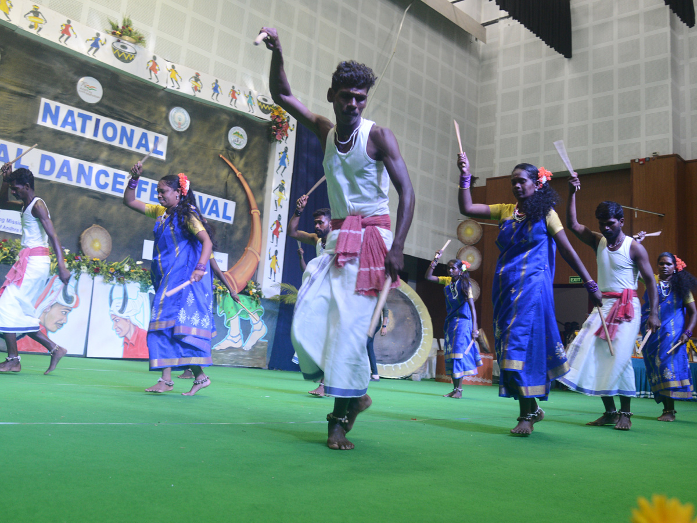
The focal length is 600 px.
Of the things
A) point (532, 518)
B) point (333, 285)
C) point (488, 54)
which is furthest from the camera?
point (488, 54)

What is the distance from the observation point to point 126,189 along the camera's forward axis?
446cm

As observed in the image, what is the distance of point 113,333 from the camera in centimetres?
809

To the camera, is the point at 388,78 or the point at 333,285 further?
the point at 388,78

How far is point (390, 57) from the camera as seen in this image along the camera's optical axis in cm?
1303

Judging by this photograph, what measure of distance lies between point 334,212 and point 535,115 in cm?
1248

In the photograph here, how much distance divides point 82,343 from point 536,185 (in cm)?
640

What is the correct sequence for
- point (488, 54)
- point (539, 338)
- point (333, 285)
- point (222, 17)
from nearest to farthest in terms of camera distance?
point (333, 285)
point (539, 338)
point (222, 17)
point (488, 54)

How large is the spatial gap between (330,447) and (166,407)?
1354 mm

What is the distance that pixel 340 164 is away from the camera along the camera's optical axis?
2570 mm

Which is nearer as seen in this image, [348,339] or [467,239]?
[348,339]

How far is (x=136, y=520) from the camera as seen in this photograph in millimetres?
1181

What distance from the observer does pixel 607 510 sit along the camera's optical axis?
1.57m

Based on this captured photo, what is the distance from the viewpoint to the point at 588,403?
6.93m

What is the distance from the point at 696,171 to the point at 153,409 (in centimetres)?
1186

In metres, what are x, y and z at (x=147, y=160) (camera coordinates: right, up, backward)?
(-2.99, 1.51, -8.93)

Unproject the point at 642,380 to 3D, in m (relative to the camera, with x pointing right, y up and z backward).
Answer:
(4.39, -1.78, -9.00)

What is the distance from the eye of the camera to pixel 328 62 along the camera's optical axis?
1185cm

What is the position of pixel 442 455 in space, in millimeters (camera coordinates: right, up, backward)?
(358, -741, -2293)

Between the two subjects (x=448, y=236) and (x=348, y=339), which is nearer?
(x=348, y=339)

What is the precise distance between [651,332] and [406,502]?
389 centimetres

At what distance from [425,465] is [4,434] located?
1413mm

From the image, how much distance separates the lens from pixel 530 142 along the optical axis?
13914 millimetres
